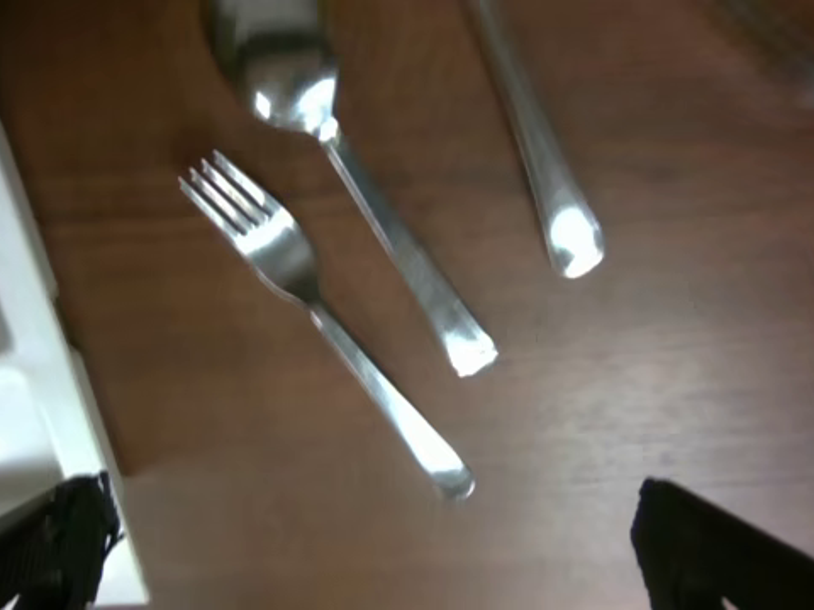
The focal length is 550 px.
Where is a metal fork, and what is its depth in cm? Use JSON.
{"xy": [256, 222], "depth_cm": 23.1}
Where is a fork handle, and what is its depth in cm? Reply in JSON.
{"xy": [436, 458], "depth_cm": 26.6}
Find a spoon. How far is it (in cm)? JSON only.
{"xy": [267, 36], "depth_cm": 20.7}
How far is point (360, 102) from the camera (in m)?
0.214
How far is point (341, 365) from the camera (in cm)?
25.2
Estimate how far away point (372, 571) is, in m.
0.290
